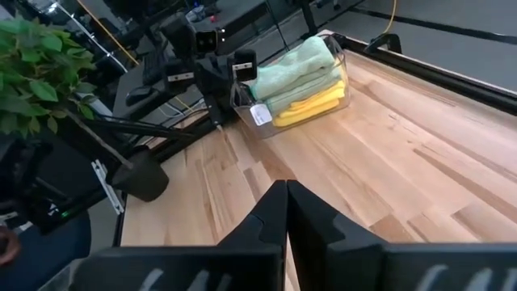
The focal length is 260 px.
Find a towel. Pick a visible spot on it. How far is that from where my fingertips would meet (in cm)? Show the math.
Where the fingertips would meet: pixel (289, 192), depth ≈ 10.9 cm
Towel: pixel (305, 63), depth ≈ 53.9 cm
Forward = object depth - fingertip depth = 53.9 - 10.9 = 43.0 cm
Right of the fingertips ≈ 7.6 cm
Down from the fingertips ≈ -19.0 cm
Straight-line distance = √(forward² + right² + down²) = √(43.0² + 7.6² + (-19.0)²) = 47.6 cm
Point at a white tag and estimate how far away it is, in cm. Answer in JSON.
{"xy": [259, 110], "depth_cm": 56.1}
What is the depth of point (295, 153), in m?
0.546
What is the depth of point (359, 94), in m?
0.590
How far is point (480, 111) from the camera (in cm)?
42.6
